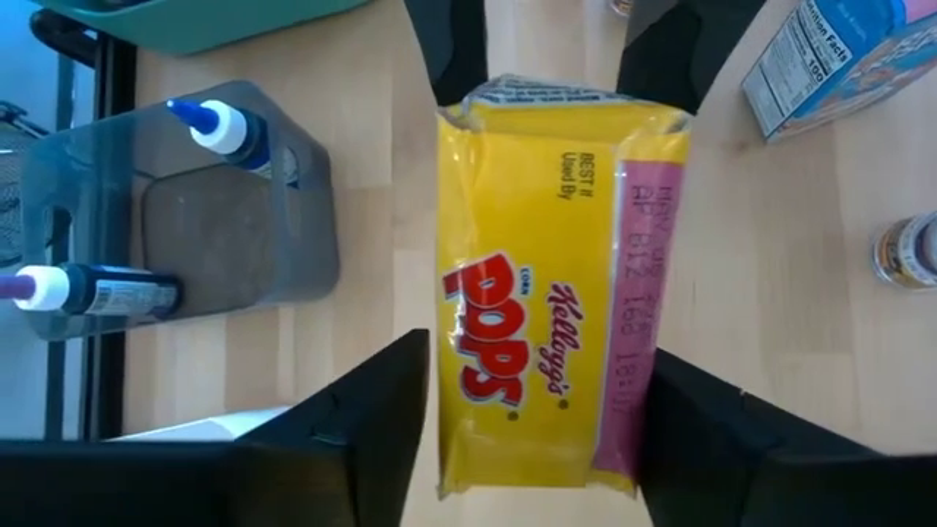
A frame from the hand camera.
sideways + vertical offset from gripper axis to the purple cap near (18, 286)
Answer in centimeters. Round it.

28 centimeters to the left, 5 centimeters down

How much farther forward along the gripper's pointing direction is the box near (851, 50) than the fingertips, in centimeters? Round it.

11 centimeters

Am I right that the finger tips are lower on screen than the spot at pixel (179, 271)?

yes

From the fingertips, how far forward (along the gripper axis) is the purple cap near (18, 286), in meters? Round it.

0.16 meters

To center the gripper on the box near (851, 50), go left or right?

right

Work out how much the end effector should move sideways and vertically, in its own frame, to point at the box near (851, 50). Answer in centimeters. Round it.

14 centimeters to the right, 7 centimeters up

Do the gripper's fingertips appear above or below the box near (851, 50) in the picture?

below

